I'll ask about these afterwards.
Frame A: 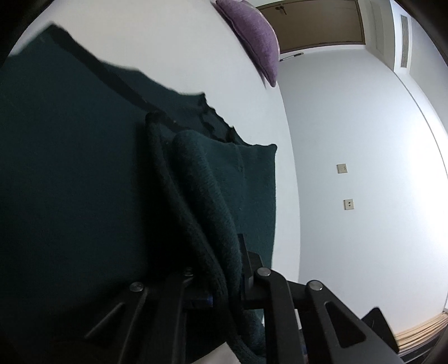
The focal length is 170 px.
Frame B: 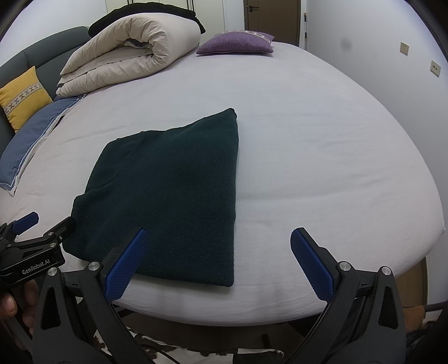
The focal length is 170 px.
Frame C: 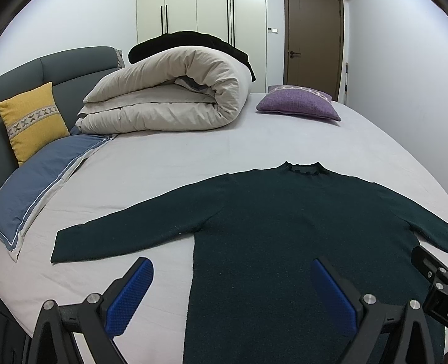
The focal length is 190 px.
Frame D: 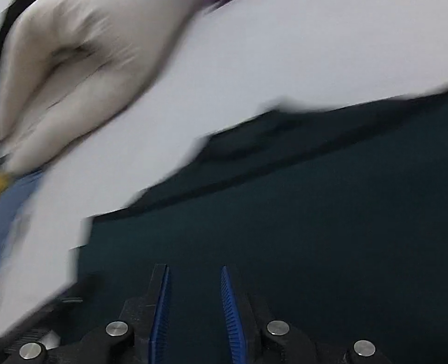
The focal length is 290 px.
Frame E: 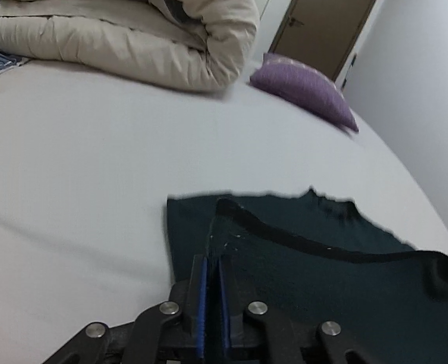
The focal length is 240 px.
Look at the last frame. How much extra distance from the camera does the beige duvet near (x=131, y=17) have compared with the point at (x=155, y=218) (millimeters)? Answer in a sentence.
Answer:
The depth of the beige duvet near (x=131, y=17) minus the depth of the point at (x=155, y=218) comes out to 220 millimetres.
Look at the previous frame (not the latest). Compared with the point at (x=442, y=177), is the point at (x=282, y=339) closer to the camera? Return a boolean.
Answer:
true
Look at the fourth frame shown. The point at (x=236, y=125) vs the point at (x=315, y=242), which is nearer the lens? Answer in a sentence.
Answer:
Comparing how far the point at (x=236, y=125) and the point at (x=315, y=242) are from the camera, the nearer is the point at (x=315, y=242).
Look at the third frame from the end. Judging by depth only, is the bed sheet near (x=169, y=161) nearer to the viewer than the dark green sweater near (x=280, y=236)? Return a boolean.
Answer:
false
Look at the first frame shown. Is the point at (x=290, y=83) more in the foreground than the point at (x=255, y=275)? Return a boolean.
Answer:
false
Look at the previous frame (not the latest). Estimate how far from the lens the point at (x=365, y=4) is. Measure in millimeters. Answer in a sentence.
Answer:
In camera coordinates, the point at (x=365, y=4) has a depth of 285 millimetres.
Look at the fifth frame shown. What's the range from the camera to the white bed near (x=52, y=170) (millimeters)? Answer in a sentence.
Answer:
By my estimate, the white bed near (x=52, y=170) is 241 millimetres from the camera.
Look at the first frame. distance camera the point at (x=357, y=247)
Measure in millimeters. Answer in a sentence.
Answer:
The z-distance from the camera to the point at (x=357, y=247) is 1113 millimetres.
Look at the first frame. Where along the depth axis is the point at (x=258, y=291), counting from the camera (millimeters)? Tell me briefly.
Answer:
The depth of the point at (x=258, y=291) is 68 millimetres.
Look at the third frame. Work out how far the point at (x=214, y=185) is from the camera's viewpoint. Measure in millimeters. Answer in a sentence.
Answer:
The camera sees the point at (x=214, y=185) at a depth of 414 millimetres.
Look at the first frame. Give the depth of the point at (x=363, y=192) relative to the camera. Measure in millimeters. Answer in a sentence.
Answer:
The point at (x=363, y=192) lies at roughly 1173 millimetres from the camera.
